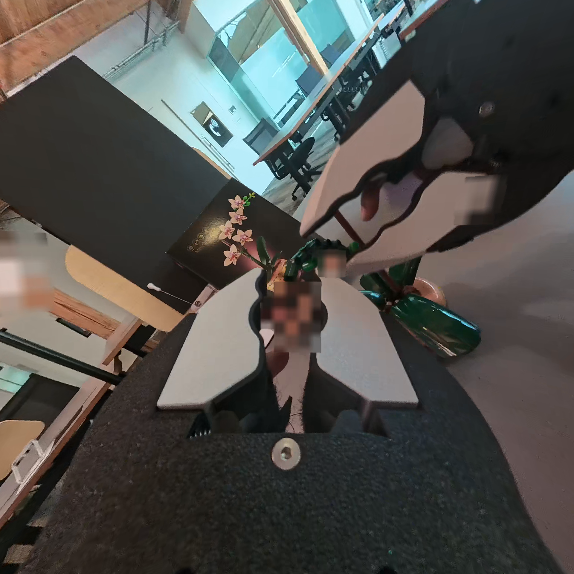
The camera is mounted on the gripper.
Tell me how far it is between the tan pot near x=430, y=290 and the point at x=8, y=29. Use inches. 198.1 in
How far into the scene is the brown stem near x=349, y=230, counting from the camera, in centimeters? 21.1 cm
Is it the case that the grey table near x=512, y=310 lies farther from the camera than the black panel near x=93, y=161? No
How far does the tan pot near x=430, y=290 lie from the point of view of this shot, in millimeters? 246 mm
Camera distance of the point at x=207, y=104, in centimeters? 475.4 cm
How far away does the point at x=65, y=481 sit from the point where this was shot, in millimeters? 50 mm
